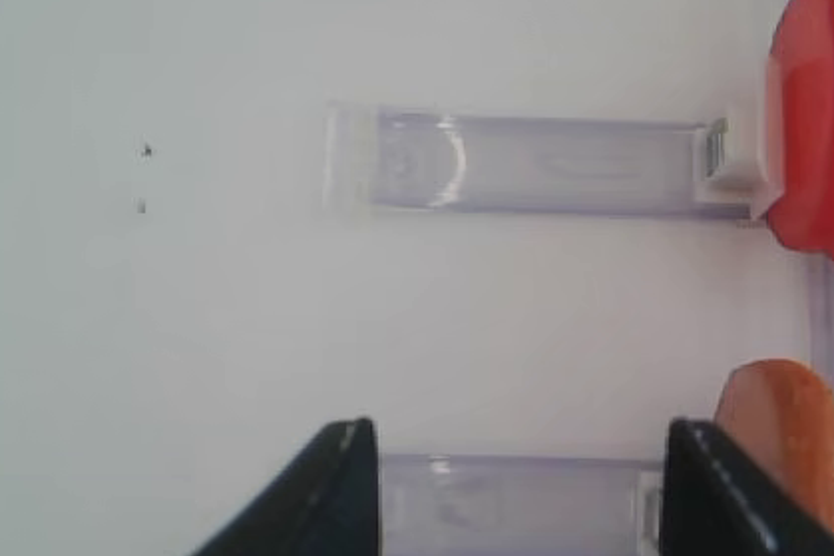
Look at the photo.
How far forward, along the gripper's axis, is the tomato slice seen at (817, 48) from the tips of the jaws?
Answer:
roughly 16.9 centimeters
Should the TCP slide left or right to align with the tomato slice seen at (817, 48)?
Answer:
right
